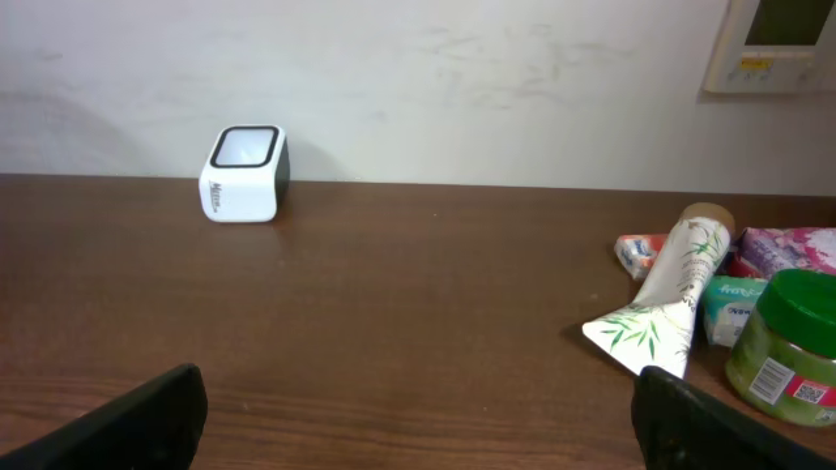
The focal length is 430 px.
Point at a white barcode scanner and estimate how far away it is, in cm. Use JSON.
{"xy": [244, 175], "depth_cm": 50.4}
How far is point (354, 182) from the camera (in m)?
0.643
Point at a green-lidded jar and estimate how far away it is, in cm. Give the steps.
Pixel: (787, 346)
Endpoints: (780, 272), (780, 418)
Apparent size = 418 - 272 = 146 px
Real size ≈ 9.6 cm
Distance = focal length * real size / apparent size = 430 * 9.6 / 146 = 28.3 cm
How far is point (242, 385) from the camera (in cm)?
30.8
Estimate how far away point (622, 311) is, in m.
0.333
